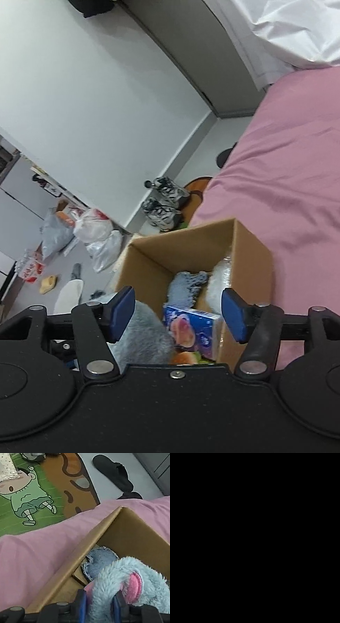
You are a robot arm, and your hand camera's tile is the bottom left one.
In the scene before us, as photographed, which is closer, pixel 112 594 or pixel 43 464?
pixel 112 594

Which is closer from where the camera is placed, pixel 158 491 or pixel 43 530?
pixel 43 530

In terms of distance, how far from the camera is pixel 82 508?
0.98 m

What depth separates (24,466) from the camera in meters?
0.97

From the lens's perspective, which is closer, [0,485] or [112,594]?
[112,594]

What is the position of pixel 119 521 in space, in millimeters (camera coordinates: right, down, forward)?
(45, -23, 280)

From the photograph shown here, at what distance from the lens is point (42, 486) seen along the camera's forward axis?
95.2 cm

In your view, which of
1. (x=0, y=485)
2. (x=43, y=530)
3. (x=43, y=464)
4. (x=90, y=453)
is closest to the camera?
(x=43, y=530)

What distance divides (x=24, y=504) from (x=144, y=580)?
801 millimetres

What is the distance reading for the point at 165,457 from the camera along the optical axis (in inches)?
48.71

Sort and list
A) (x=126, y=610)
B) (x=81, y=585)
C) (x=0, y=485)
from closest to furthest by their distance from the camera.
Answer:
1. (x=126, y=610)
2. (x=81, y=585)
3. (x=0, y=485)

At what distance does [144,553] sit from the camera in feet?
0.94

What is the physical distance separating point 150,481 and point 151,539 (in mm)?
1175

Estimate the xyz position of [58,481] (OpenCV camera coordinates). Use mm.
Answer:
(-133, -277, 1009)

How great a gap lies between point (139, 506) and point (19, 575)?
27.8 cm

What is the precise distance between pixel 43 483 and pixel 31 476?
0.221 feet

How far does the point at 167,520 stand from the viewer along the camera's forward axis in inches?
16.73

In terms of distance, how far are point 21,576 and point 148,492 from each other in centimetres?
114.2

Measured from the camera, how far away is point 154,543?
270 millimetres

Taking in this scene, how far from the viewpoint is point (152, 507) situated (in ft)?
1.40

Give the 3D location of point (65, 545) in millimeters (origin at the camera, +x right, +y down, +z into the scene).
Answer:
(-29, 11, 310)

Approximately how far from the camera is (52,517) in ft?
2.92
